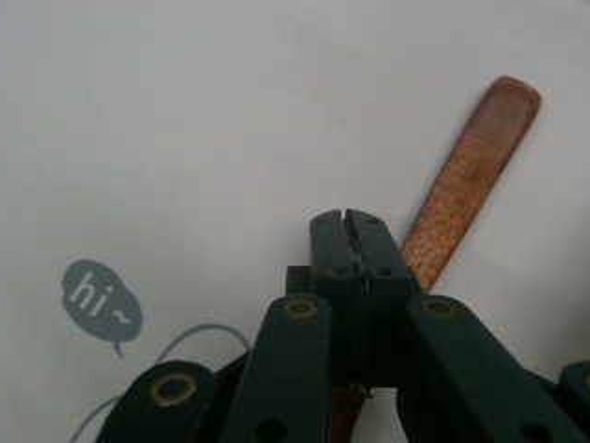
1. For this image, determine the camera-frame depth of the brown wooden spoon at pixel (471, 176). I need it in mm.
116
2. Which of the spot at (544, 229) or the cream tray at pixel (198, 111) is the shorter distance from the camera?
spot at (544, 229)
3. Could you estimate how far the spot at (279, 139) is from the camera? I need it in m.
0.131
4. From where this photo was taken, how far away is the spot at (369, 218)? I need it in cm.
10.7
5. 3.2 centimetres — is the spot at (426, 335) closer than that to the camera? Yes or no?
No.
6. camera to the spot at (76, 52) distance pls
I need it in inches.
6.1
